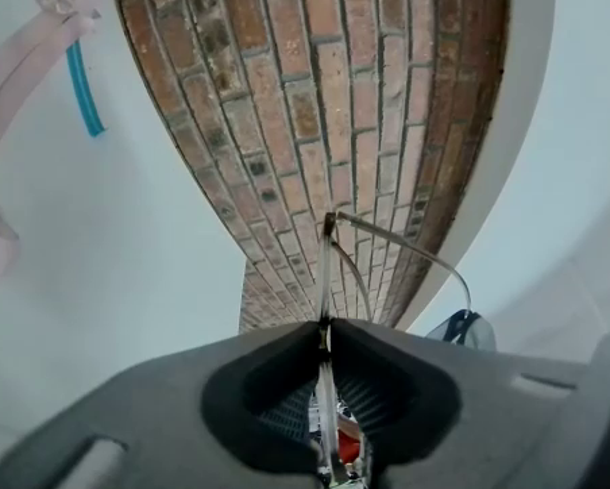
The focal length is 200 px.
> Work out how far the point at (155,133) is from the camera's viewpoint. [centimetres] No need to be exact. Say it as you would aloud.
thirty centimetres
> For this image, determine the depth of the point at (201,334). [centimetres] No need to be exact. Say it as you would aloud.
forty centimetres
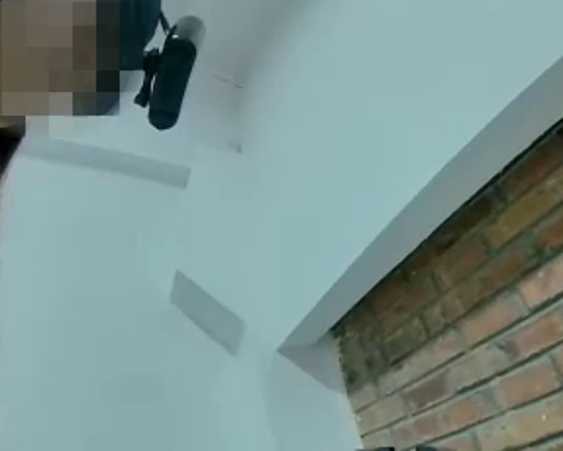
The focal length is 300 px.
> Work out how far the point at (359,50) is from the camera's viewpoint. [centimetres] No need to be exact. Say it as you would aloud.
sixty-six centimetres
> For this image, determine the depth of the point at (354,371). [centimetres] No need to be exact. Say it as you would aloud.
sixty-three centimetres
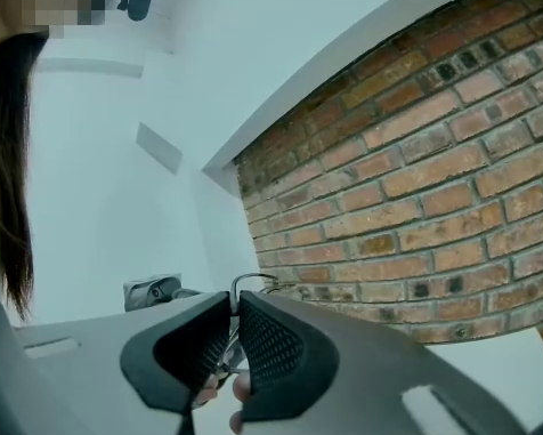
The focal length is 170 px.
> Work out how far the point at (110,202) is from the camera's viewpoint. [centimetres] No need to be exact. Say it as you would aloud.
forty-three centimetres
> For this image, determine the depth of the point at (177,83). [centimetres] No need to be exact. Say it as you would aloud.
sixty-six centimetres
